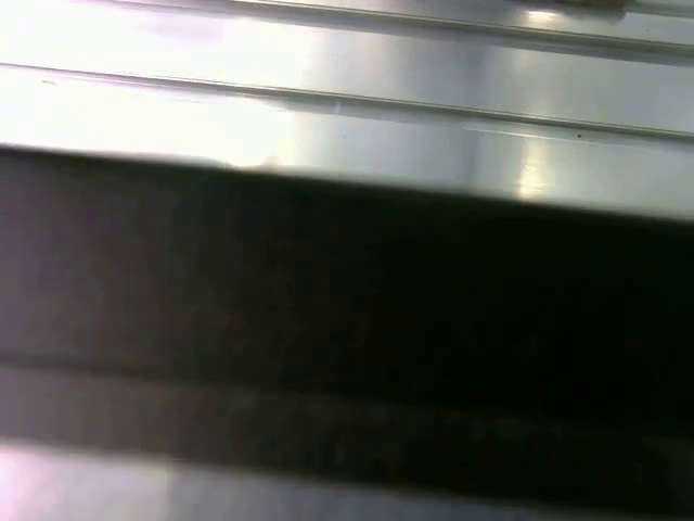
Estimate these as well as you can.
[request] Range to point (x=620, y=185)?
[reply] 0.192 m
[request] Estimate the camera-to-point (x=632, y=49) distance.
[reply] 0.193 m
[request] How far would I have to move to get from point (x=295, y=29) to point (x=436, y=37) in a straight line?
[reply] 0.065 m
